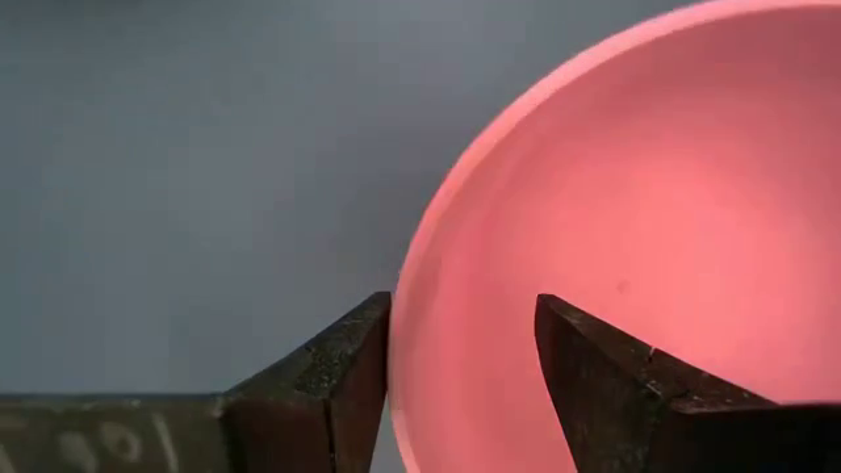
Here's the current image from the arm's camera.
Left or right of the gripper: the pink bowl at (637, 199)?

right

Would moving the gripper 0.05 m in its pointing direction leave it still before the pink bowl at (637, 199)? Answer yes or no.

No

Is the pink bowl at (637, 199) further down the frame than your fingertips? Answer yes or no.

No

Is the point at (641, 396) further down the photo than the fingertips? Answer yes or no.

Yes

